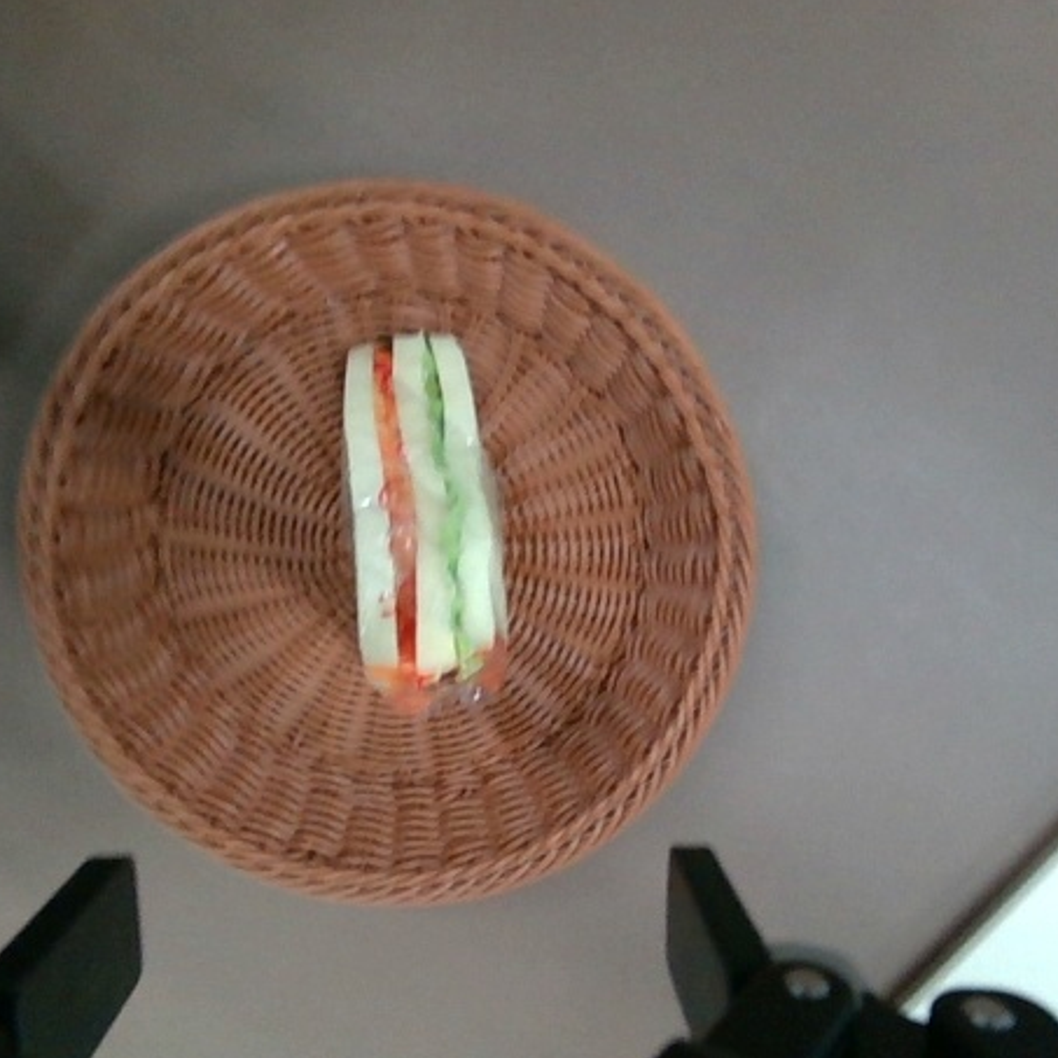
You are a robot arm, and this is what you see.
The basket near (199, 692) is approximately 0.288 metres in width.
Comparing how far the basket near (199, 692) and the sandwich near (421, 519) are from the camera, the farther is the basket.
